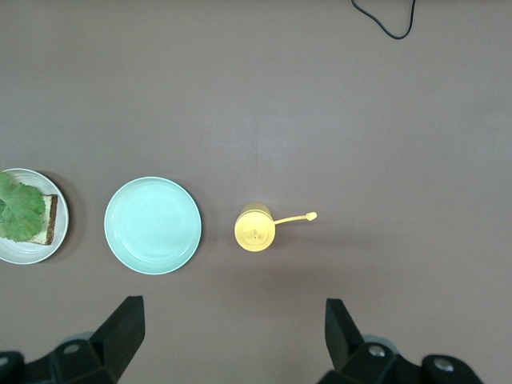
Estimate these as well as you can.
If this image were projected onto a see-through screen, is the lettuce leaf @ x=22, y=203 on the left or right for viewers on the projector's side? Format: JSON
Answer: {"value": "left"}
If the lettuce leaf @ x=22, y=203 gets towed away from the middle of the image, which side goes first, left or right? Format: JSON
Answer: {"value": "left"}
